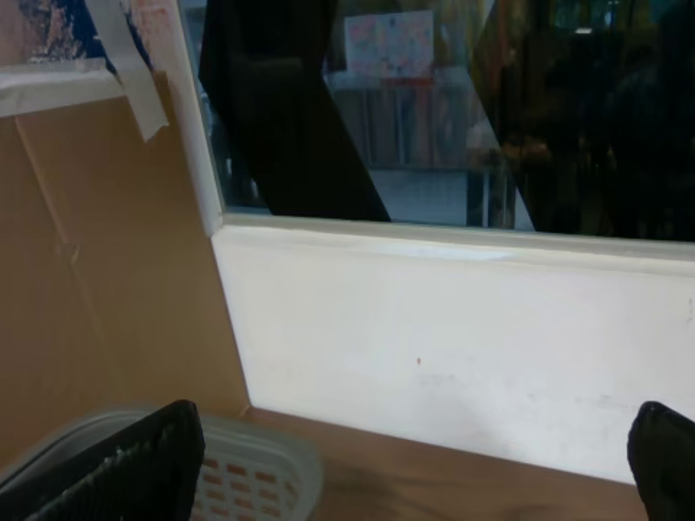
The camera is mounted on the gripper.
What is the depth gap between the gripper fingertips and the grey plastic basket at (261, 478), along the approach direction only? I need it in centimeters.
25.2 cm

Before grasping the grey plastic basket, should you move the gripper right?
no

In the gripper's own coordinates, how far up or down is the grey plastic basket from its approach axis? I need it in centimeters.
down: 32.7 cm

